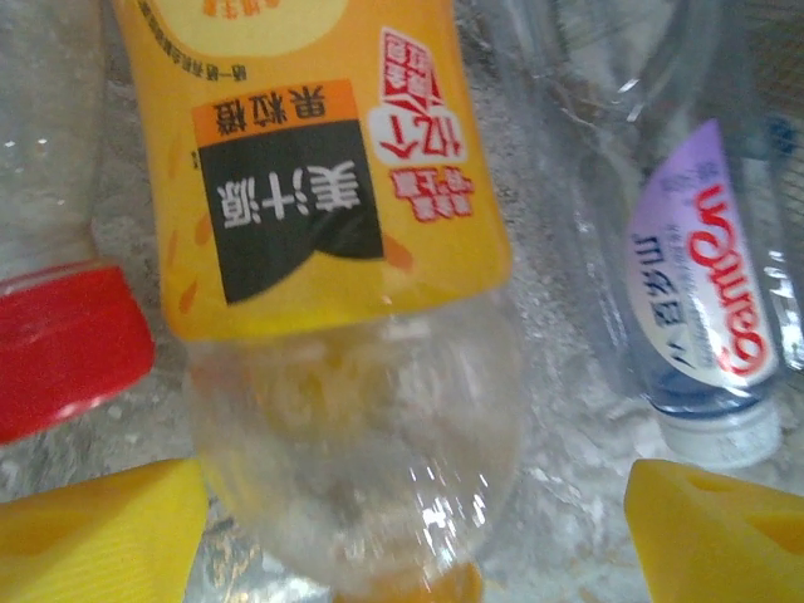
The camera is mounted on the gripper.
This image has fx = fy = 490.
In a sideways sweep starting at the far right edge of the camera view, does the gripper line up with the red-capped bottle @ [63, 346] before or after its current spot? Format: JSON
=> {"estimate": "after"}
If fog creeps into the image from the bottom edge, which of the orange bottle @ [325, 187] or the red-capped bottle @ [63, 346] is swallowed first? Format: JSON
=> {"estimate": "the red-capped bottle"}
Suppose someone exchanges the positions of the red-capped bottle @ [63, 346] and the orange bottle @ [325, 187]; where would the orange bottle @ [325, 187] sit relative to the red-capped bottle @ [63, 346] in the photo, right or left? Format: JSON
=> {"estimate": "left"}
